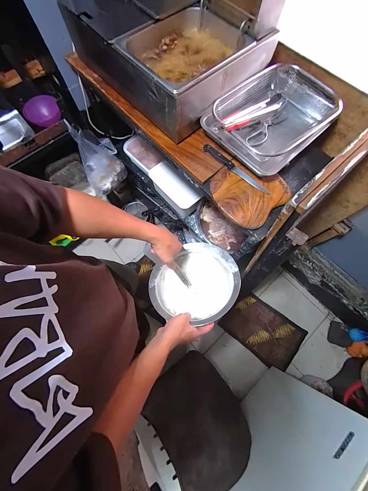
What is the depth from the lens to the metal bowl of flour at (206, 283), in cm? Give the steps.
Edges: (148, 285), (240, 285)
Physical size across the line of sight ≈ 28.9 cm
Size in the image = 240 - 148 = 92 px
Focal length ≈ 200 px
Depth = focal length * physical size / size in the image = 200 * 28.9 / 92 = 62.8 cm
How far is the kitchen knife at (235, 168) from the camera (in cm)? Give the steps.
Edges: (204, 145), (268, 194)
Physical size across the line of sight ≈ 24.7 cm
Size in the image = sqrt((268 - 204)^2 + (194 - 145)^2) = 81 px
Depth = focal length * physical size / size in the image = 200 * 24.7 / 81 = 61.0 cm
